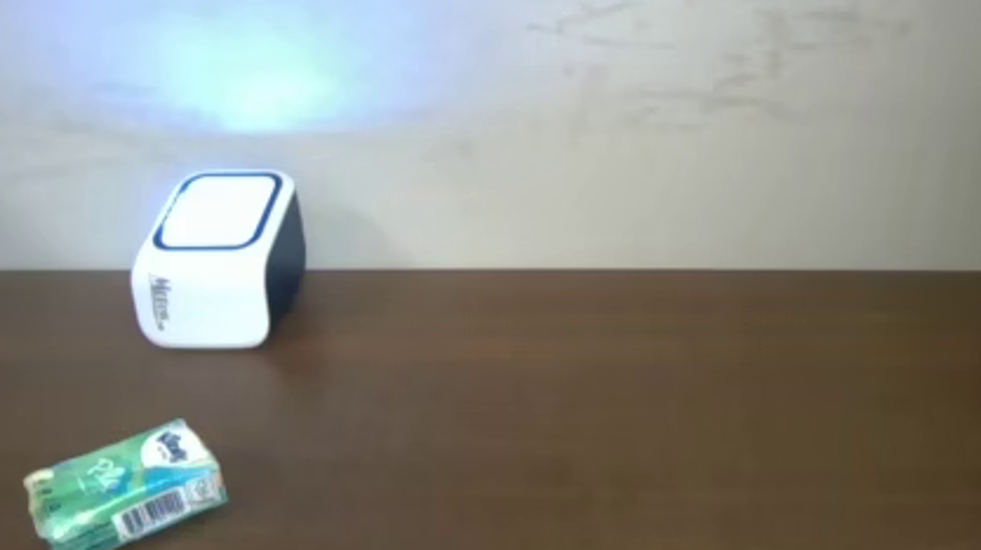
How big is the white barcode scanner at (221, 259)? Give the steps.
Real size ≈ 11.3 cm
Opposite edges: (137, 259), (304, 259)
Size in pixels = 304 - 137 = 167 px
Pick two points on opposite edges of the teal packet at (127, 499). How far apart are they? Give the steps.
Real size ≈ 4.6 cm
Opposite edges: (107, 448), (142, 537)
Size in pixels = √((142 - 107)² + (537 - 448)²) = 96 px
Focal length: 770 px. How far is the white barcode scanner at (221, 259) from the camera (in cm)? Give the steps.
Depth = focal length × real size / size in pixels = 770 × 11.3 / 167 = 52.1 cm
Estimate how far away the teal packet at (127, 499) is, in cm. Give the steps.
Depth = focal length × real size / size in pixels = 770 × 4.6 / 96 = 36.9 cm
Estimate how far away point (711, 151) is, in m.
0.58
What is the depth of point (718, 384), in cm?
46.8
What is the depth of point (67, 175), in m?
0.61
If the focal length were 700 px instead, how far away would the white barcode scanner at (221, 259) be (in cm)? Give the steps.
Depth = focal length × real size / size in pixels = 700 × 11.3 / 167 = 47.4 cm
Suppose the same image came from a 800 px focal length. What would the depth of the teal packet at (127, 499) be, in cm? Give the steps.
Depth = focal length × real size / size in pixels = 800 × 4.6 / 96 = 38.3 cm
